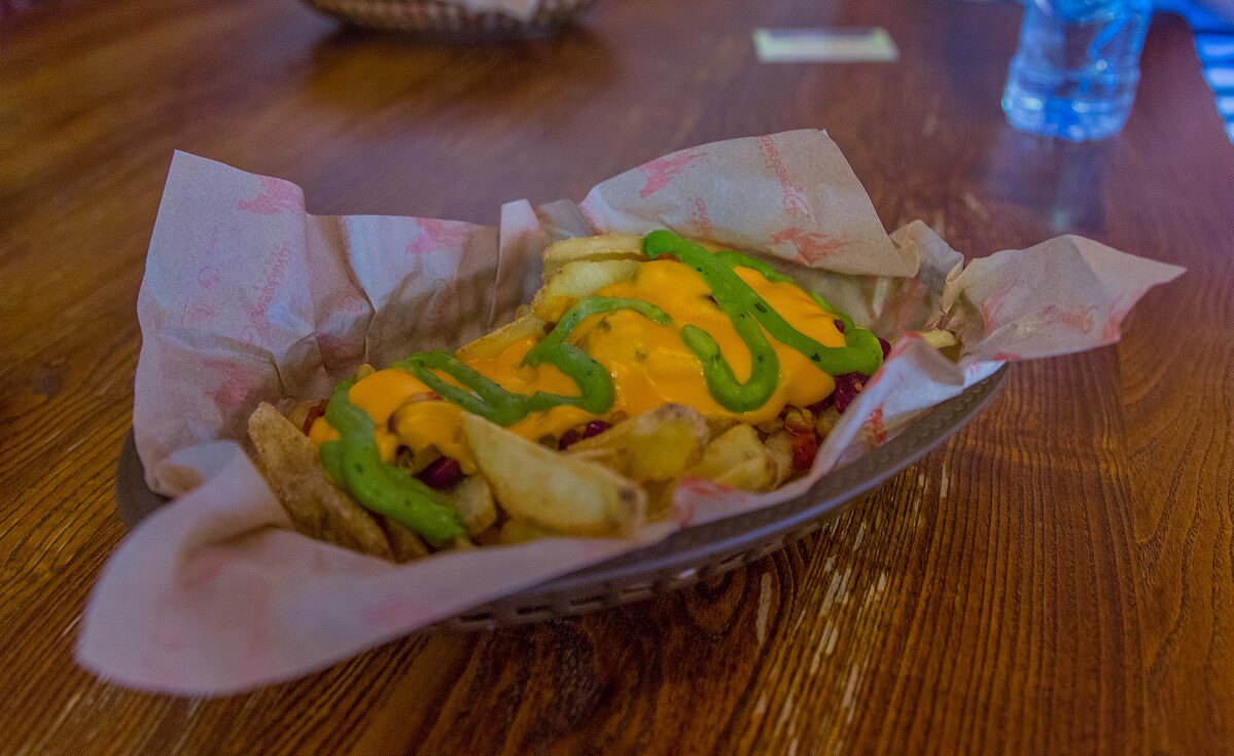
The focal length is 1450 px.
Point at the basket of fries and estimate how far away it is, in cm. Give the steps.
Position in the image: (537, 397)
Opposite edges: (122, 494), (1173, 272)
Span in the image = sqrt((1173 - 122)^2 + (494 - 272)^2) = 1074 px
Actual span ≈ 29.8 cm
Depth = focal length * actual span / span in the image = 1450 * 29.8 / 1074 = 40.2 cm
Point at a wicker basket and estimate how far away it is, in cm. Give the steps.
Position in the image: (677, 546)
Opposite edges: (129, 522), (998, 386)
Span in the image = sqrt((998 - 129)^2 + (522 - 386)^2) = 880 px
Actual span ≈ 21.2 cm
Depth = focal length * actual span / span in the image = 1450 * 21.2 / 880 = 34.9 cm
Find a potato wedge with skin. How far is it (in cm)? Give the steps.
Position in the image: (553, 483)
Opposite edges: (463, 437), (640, 525)
Span in the image = sqrt((640 - 463)^2 + (525 - 437)^2) = 198 px
Actual span ≈ 4.7 cm
Depth = focal length * actual span / span in the image = 1450 * 4.7 / 198 = 34.4 cm
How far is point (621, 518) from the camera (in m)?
0.33
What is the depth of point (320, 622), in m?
0.31
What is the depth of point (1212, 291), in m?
0.55
